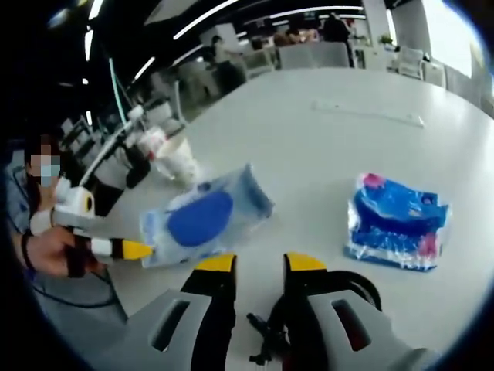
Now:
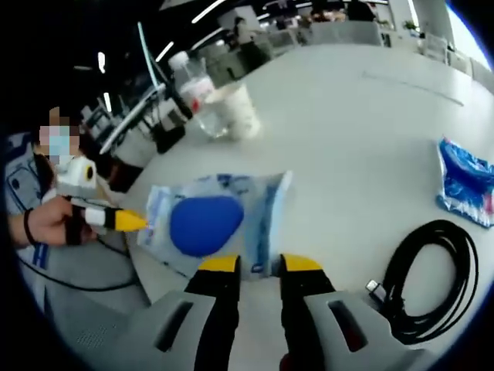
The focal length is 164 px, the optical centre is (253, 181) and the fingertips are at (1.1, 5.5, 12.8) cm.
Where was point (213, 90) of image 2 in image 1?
[164, 141]
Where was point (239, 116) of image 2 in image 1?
[182, 167]
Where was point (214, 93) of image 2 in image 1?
[164, 144]
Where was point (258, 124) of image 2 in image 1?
[200, 171]
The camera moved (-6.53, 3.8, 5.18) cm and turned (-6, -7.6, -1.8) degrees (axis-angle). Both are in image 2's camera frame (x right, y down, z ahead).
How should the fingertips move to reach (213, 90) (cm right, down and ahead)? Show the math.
Same point in image 1: (164, 141)
Lens distortion: too large to triangulate
Depth by eye ≈ 24.2 cm
Right of the camera ≈ -6.9 cm
Down from the camera ≈ -15.4 cm
From the fingertips = (right, down, depth) - fingertips = (-6.9, -15.4, 24.2) - (1.1, 5.5, 12.8) = (-8.0, -20.9, 11.4) cm
Is that point where the fingertips would close? no
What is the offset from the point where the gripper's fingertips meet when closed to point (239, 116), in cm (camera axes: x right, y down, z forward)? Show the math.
Same point in image 1: (182, 167)
Lens distortion: too large to triangulate
Depth by eye ≈ 22.0 cm
Right of the camera ≈ -2.0 cm
Down from the camera ≈ -9.3 cm
From the fingertips = (right, down, depth) - fingertips = (-2.0, -9.3, 22.0) - (1.1, 5.5, 12.8) = (-3.1, -14.8, 9.2) cm
Is that point where the fingertips would close? no
